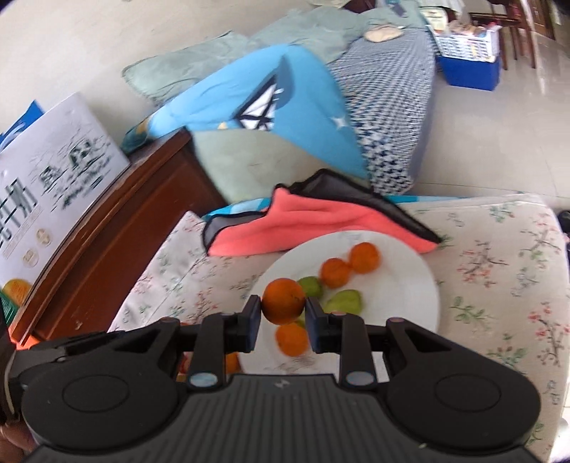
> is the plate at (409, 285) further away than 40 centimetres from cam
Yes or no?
no
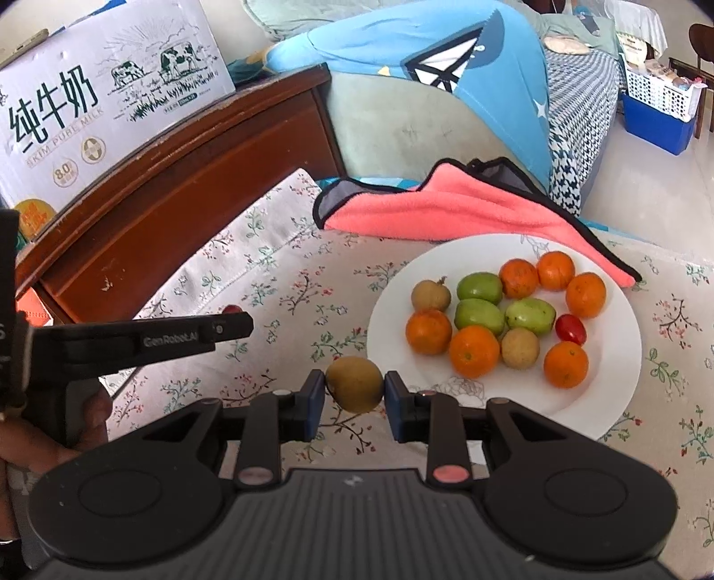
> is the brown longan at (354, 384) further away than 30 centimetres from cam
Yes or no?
no
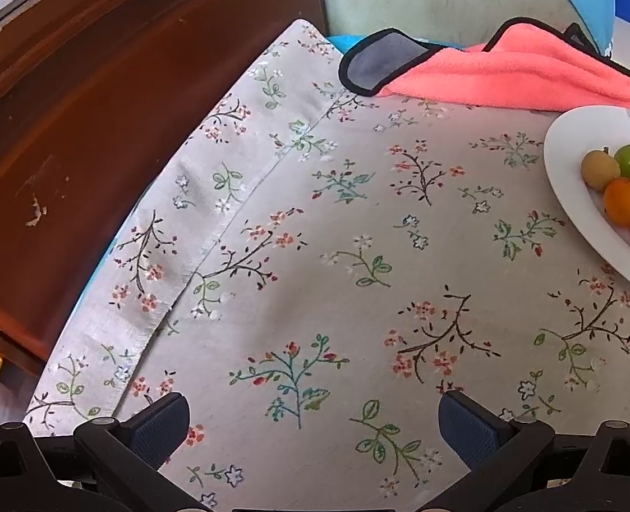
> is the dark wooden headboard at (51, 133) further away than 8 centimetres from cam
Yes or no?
yes
